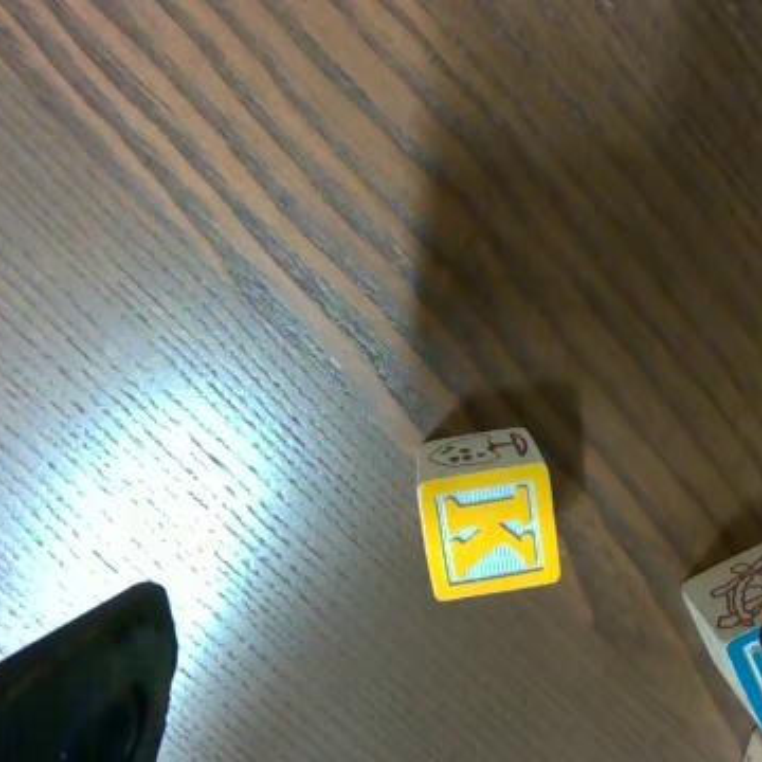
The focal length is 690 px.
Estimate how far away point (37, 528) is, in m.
0.18
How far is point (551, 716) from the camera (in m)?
0.20
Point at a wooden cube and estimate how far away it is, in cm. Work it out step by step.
Location: (485, 496)
Endpoints: (475, 435), (499, 590)
Size in the image = √((499 - 475)² + (590 - 435)²) = 157 px
Actual size ≈ 3.7 cm
Distance from the camera = focal length × actual size / size in the image = 690 × 3.7 / 157 = 16.3 cm
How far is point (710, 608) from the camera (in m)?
0.18
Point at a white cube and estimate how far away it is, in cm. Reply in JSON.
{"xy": [729, 593], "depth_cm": 18.3}
